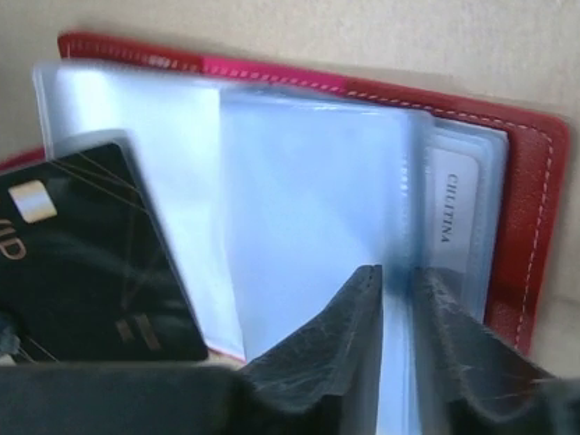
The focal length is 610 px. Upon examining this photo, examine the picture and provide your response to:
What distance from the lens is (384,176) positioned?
14.6cm

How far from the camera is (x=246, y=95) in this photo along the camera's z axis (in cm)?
16.7

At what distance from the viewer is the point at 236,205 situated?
17.8 centimetres

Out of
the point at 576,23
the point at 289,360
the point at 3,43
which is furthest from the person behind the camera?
the point at 3,43

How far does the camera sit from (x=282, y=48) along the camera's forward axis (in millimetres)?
163

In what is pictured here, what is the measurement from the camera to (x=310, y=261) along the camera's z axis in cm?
17.0

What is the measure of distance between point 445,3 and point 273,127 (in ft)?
0.177

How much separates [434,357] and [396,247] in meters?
0.064

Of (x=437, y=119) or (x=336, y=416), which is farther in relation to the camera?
(x=437, y=119)

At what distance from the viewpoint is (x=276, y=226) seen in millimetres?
172

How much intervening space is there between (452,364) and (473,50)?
3.15 inches

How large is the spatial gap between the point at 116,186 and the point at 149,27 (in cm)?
4.9

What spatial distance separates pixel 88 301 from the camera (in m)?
0.202

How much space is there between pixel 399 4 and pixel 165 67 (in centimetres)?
8.0

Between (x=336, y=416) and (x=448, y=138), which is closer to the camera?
(x=336, y=416)

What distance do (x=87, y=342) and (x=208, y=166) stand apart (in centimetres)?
7.1

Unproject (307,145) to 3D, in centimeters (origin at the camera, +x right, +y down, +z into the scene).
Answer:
(0.5, -1.8, 15.5)

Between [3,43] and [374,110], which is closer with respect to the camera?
[374,110]

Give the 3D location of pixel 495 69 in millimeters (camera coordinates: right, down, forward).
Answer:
(47, -34, 131)

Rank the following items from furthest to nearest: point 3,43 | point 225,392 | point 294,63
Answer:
point 3,43
point 294,63
point 225,392

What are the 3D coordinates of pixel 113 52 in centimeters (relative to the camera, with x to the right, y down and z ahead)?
(-5.4, -5.2, 20.0)

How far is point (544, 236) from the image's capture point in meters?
0.139

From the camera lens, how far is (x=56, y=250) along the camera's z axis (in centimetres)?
19.8
